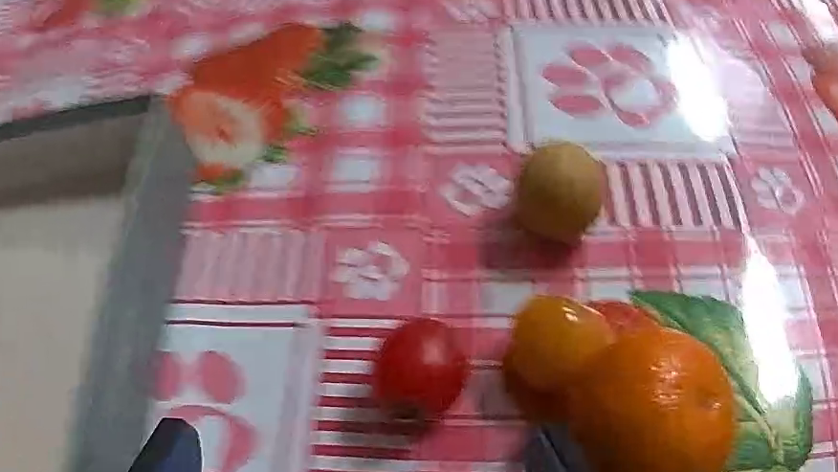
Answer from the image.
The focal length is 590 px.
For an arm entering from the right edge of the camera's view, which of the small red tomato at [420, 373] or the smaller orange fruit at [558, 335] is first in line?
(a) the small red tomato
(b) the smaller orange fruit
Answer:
b
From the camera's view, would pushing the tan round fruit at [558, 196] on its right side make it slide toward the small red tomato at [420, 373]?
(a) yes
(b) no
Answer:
a
